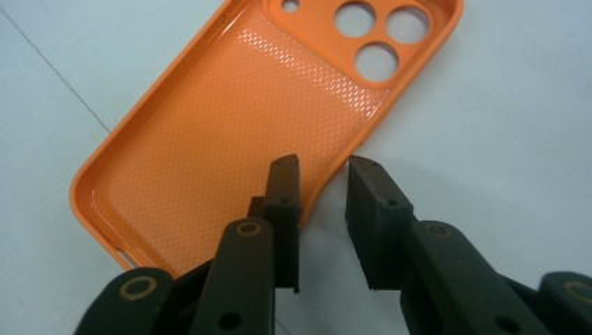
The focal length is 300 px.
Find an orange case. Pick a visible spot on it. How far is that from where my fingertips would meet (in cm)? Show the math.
Where the fingertips would meet: pixel (319, 184), depth ≈ 11.2 cm
Orange case: pixel (260, 97), depth ≈ 12.1 cm
Ahead = object depth − fingertip depth = 12.1 − 11.2 = 0.9 cm
Right of the fingertips ≈ -2.3 cm
Down from the fingertips ≈ -3.4 cm
Straight-line distance = √(ahead² + right² + down²) = √(0.9² + (-2.3)² + (-3.4)²) = 4.2 cm
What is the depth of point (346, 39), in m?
0.121
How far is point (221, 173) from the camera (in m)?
0.117
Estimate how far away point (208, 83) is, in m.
0.124
